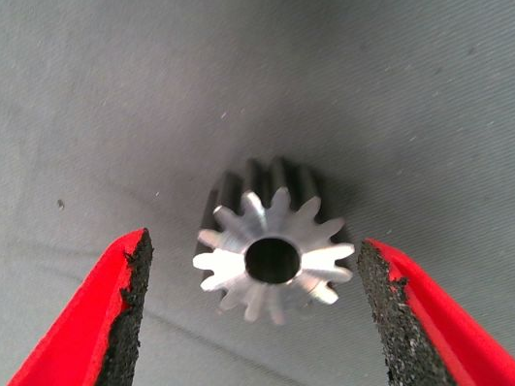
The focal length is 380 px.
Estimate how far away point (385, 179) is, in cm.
11.6
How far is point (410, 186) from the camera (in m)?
0.116
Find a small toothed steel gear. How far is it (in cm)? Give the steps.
Position in the image: (271, 257)
Opposite edges: (224, 184), (306, 303)
Size in the image = √((306 - 224)² + (303 - 184)²) = 145 px
True size ≈ 3.9 cm
Distance = focal length × true size / size in the image = 380 × 3.9 / 145 = 10.2 cm
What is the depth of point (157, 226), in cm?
12.7
